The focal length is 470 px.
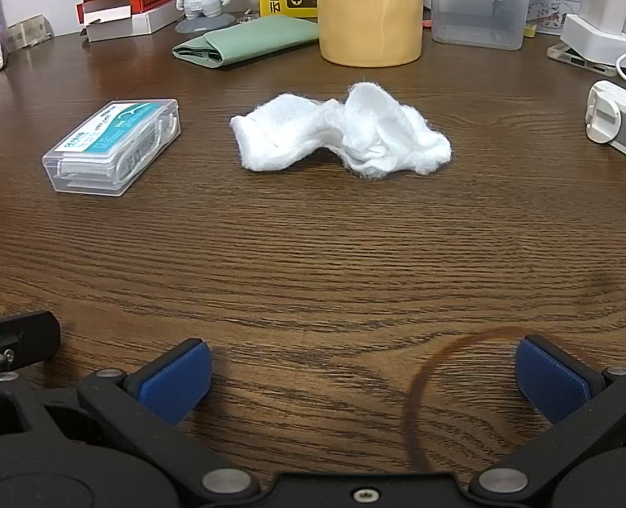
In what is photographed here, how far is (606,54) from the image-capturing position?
356 millimetres

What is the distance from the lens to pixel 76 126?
34.5 centimetres

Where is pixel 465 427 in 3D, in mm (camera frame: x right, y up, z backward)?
(46, -55, -135)

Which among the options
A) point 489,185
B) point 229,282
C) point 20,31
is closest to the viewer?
point 229,282

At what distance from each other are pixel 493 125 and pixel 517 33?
20.0 centimetres

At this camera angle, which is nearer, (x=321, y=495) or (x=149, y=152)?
(x=321, y=495)

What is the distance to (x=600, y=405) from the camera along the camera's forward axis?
69 mm

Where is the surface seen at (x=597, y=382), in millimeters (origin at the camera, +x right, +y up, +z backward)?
(58, -28, -83)

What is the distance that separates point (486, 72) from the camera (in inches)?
14.69

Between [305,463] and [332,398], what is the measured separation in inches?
0.97

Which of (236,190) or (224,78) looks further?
(224,78)

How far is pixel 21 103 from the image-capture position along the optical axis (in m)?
0.416

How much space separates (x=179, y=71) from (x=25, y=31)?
0.515 meters

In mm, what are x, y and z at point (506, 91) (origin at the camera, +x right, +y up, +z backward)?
(152, 129, -336)

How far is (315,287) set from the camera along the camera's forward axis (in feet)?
0.618

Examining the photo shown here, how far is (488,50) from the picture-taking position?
1.393 feet

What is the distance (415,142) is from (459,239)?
62 mm

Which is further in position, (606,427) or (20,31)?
(20,31)

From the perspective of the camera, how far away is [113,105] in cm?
29.7

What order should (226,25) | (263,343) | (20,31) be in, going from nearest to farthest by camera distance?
(263,343)
(226,25)
(20,31)

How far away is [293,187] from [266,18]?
336 mm

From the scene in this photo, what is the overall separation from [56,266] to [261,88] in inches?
8.73

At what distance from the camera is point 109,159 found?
24.2 centimetres
